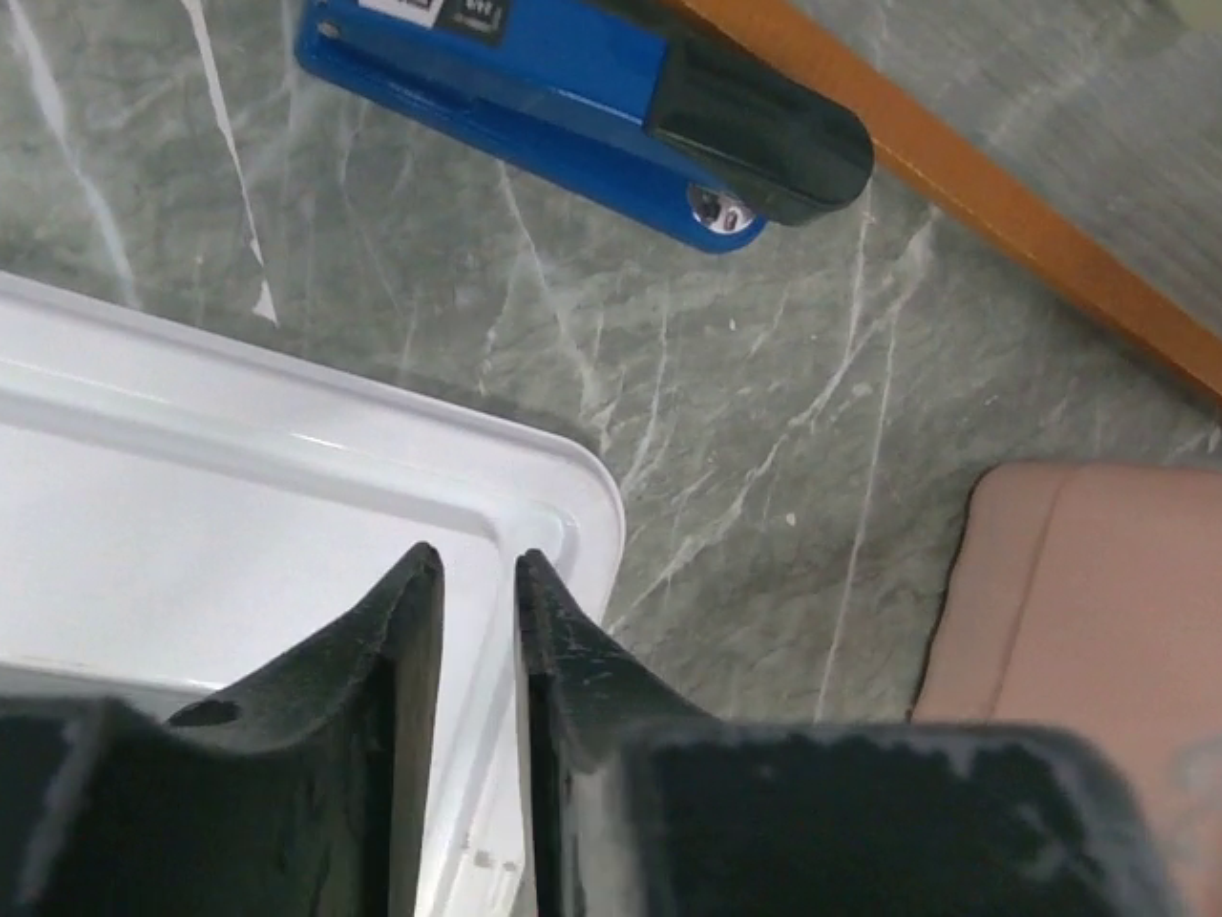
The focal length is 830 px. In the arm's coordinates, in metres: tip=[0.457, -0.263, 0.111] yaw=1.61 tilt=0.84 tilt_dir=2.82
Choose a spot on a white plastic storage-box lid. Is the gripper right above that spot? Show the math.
White plastic storage-box lid: pixel (44, 486)
Spot straight below the gripper: (366, 484)
Error right in the picture: about -0.084 m
Error up in the picture: about 0.003 m
Picture right, in the arm's axes = (cos(yaw), sin(yaw)) = (cos(1.61), sin(1.61)) = (-0.039, 0.999)
Picture up, in the arm's axes = (-sin(yaw), cos(yaw)) = (-0.999, -0.039)
Move = error right * picture right + error up * picture up = -0.084 * (-0.039, 0.999) + 0.003 * (-0.999, -0.039) = (0.000, -0.084) m
Target = tip + move = (0.457, -0.263) + (0.000, -0.084) = (0.457, -0.347) m
Distance to move = sqrt(0.000^2 + (-0.084)^2) = 0.084 m
Lined up (within 0.02 m)? 0.084 >= 0.02, so no
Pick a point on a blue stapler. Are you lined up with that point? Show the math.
Blue stapler: pixel (606, 96)
Spot straight below the gripper: (366, 484)
Error right in the picture: about 0.049 m
Error up in the picture: about 0.100 m
Picture right, in the arm's axes = (cos(yaw), sin(yaw)) = (cos(1.61), sin(1.61)) = (-0.039, 0.999)
Picture up, in the arm's axes = (-sin(yaw), cos(yaw)) = (-0.999, -0.039)
Move = error right * picture right + error up * picture up = 0.049 * (-0.039, 0.999) + 0.100 * (-0.999, -0.039) = (-0.102, 0.045) m
Target = tip + move = (0.457, -0.263) + (-0.102, 0.045) = (0.355, -0.218) m
Distance to move = sqrt((-0.102)^2 + 0.045^2) = 0.111 m
Lined up (within 0.02 m)? 0.111 >= 0.02, so no
